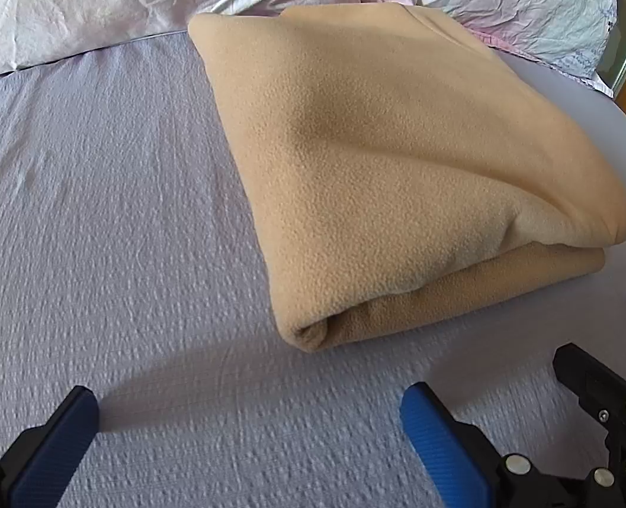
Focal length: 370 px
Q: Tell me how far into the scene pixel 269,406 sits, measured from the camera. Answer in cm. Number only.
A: 11.0
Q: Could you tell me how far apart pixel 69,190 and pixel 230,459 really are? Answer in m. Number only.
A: 0.148
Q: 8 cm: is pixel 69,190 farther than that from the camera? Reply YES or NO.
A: YES.
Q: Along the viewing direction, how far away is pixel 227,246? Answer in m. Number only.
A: 0.143
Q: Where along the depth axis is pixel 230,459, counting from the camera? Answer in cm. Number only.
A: 9.8
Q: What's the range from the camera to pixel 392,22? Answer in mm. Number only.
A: 225
